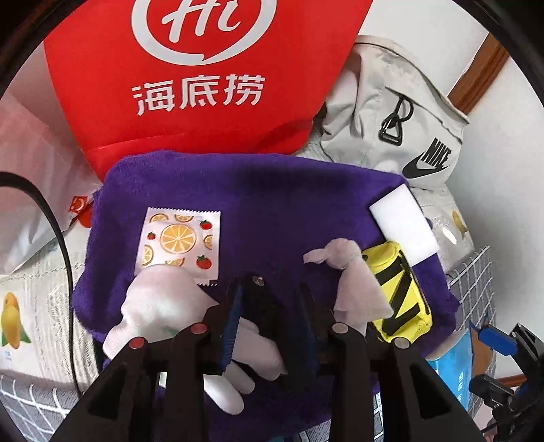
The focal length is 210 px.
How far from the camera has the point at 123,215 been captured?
138 millimetres

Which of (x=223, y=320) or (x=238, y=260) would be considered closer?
(x=223, y=320)

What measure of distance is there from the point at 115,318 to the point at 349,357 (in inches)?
5.31

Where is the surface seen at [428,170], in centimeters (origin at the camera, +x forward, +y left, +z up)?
(23.0, -23.6, 9.7)

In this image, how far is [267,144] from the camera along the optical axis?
18.7 cm

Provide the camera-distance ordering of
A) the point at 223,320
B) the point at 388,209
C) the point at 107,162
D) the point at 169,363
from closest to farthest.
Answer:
1. the point at 169,363
2. the point at 223,320
3. the point at 107,162
4. the point at 388,209

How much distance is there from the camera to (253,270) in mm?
163

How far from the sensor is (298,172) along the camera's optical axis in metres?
0.187

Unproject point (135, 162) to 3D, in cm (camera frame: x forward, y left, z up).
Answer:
(14.0, 11.1, 6.2)

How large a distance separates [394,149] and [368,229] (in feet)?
0.340

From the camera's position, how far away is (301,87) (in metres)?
0.134

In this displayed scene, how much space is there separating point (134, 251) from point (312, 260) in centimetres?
14.5

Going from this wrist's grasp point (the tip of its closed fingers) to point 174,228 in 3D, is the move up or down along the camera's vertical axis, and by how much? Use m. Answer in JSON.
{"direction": "up", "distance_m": 0.041}

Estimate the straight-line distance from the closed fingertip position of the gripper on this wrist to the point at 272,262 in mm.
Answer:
42

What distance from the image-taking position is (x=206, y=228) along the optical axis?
0.542 feet

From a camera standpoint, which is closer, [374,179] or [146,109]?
[146,109]

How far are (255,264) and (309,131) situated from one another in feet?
0.469

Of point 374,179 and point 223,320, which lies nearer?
point 223,320

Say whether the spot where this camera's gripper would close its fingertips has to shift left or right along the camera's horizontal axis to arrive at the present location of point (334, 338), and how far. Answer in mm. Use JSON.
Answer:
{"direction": "right", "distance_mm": 26}

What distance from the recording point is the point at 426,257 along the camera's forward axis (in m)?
0.177

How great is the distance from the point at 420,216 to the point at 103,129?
30.3 cm

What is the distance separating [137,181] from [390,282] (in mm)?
239

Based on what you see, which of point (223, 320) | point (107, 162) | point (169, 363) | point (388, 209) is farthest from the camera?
point (388, 209)

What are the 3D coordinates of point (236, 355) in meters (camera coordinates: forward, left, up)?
(0.104, 0.018, -0.067)

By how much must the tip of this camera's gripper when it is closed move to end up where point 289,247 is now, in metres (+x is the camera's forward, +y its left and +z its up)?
(0.050, -0.018, 0.026)

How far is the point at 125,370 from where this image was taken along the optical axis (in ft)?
0.164

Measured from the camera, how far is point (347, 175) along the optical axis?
202 millimetres
